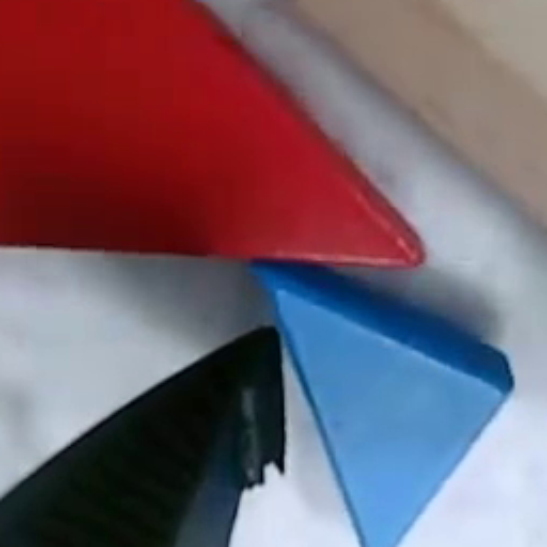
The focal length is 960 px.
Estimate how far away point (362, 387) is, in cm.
11.4
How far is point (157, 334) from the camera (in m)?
0.121
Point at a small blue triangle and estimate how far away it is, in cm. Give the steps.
Location: (387, 387)
Endpoints: (314, 418), (495, 347)
Span in pixels = √((495 − 314)² + (418 − 347)²) = 194 px
Actual span ≈ 2.4 cm
Distance from the camera = focal length × actual span ÷ span in pixels = 960 × 2.4 ÷ 194 = 11.9 cm
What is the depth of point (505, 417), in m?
0.126
